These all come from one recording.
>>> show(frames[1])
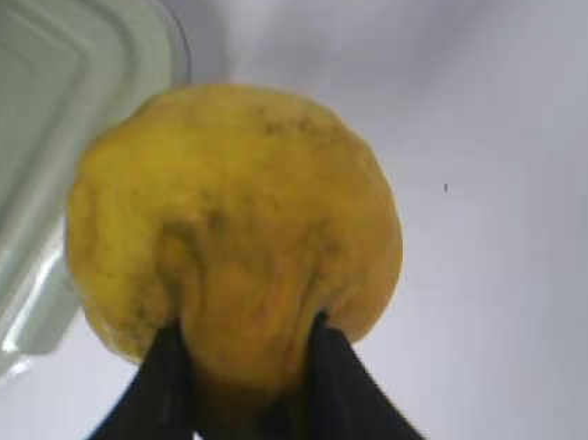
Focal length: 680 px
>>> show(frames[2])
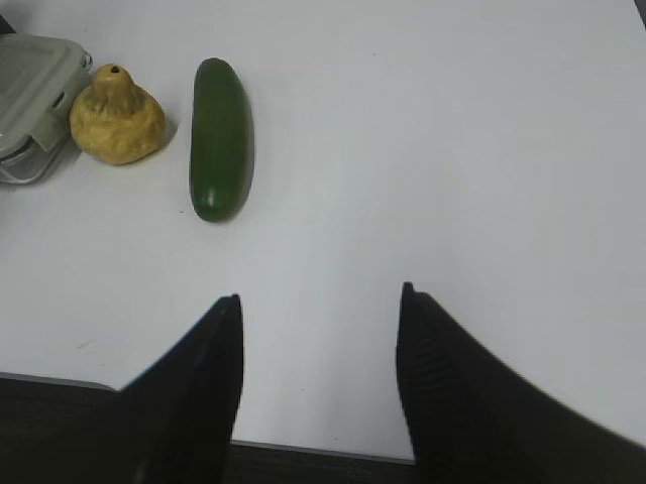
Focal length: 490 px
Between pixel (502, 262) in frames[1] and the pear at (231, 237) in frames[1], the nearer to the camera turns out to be the pear at (231, 237) in frames[1].
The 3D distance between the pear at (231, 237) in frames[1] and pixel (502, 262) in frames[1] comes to 161 millimetres.
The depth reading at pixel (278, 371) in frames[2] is 332 millimetres.
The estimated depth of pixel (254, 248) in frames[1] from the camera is 110 millimetres.
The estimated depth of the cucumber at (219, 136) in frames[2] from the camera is 404 millimetres.
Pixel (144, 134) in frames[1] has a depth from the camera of 123 millimetres.
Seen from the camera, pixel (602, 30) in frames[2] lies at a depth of 520 millimetres.
